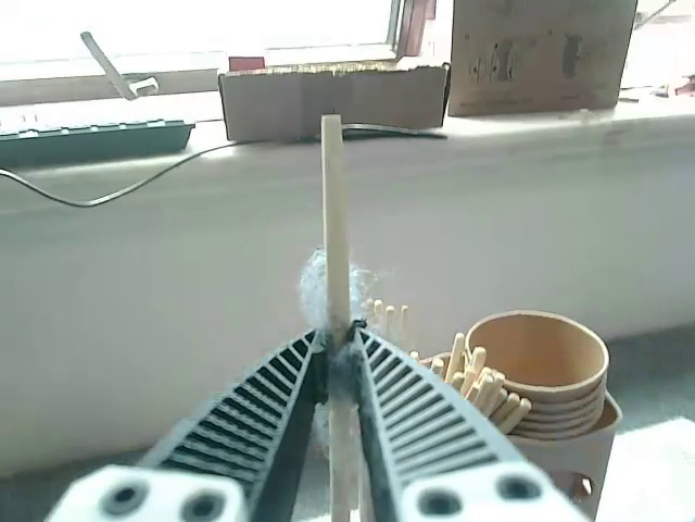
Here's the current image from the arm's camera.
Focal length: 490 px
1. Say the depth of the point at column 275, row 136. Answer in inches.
around 15.7 inches
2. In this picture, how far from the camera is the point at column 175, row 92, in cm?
around 73.6 centimetres
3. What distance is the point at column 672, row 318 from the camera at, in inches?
around 24.7 inches
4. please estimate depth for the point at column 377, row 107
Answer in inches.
around 15.8 inches
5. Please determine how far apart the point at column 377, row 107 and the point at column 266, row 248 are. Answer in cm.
around 15.7 centimetres
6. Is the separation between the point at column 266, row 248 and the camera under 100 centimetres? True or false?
true
